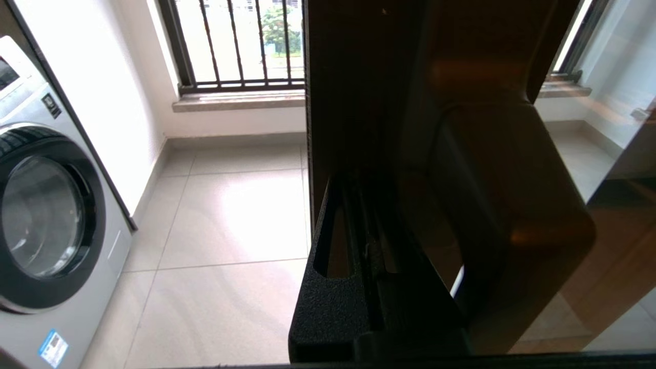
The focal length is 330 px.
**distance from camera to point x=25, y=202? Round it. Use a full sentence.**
The z-distance from the camera to point x=25, y=202 is 0.81 m.

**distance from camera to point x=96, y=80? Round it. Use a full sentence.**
The z-distance from the camera to point x=96, y=80 is 1.21 m.

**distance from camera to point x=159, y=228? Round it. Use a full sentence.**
The z-distance from the camera to point x=159, y=228 is 1.44 m.

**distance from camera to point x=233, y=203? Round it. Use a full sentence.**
The z-distance from the camera to point x=233, y=203 is 1.56 m.

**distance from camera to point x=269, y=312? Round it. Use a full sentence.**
The z-distance from the camera to point x=269, y=312 is 1.18 m.

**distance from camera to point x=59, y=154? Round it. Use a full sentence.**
The z-distance from the camera to point x=59, y=154 is 0.91 m.

